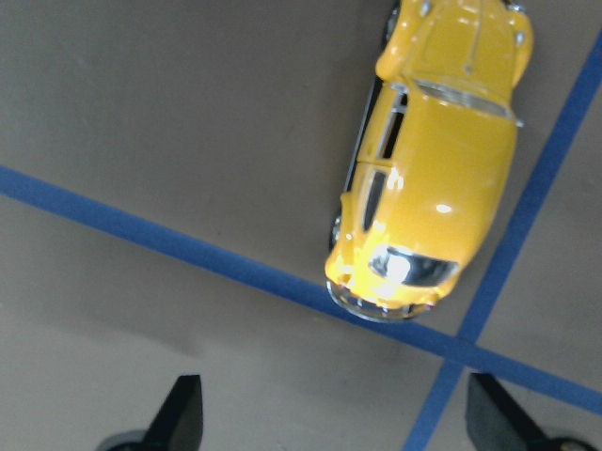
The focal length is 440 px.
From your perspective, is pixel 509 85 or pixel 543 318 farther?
pixel 543 318

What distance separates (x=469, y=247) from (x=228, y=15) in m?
0.12

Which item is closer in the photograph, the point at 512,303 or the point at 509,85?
the point at 509,85

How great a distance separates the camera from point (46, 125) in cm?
15.9

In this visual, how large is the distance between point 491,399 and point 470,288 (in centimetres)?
6.4

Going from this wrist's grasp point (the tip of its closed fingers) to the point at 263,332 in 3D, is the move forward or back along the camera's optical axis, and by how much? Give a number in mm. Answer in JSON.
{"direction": "forward", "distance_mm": 20}

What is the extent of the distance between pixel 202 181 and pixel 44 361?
9.7 centimetres

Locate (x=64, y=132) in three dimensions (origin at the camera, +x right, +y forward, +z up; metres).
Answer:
(-0.089, 0.160, 0.034)

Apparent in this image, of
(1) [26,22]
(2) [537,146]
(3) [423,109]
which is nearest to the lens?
(3) [423,109]

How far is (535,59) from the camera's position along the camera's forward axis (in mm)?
171

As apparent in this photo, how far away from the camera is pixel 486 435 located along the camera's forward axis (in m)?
0.13

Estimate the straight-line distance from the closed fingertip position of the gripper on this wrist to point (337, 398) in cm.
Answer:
3.3

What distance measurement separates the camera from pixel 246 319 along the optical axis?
0.18m

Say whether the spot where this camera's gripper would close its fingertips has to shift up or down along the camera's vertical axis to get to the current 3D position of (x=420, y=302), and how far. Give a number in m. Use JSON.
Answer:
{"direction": "up", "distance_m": 0.031}

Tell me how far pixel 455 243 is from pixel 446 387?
0.288ft

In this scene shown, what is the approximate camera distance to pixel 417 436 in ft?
0.64

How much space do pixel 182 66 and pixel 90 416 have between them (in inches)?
5.78

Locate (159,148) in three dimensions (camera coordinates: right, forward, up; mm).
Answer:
(-55, 164, 29)

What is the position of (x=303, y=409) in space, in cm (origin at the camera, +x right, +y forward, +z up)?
(-0.1, 18.8, -8.0)

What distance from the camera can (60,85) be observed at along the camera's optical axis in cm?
15.7

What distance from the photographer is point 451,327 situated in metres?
0.19

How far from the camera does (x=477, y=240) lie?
0.14 metres

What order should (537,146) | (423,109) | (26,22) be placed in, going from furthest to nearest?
(537,146) > (26,22) > (423,109)

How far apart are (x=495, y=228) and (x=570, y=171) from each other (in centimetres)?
3.9

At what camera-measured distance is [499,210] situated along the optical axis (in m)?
0.18

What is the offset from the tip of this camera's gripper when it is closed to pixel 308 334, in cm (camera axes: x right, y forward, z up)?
(-1.1, 2.2, 1.2)

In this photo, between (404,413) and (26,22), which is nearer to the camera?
(26,22)
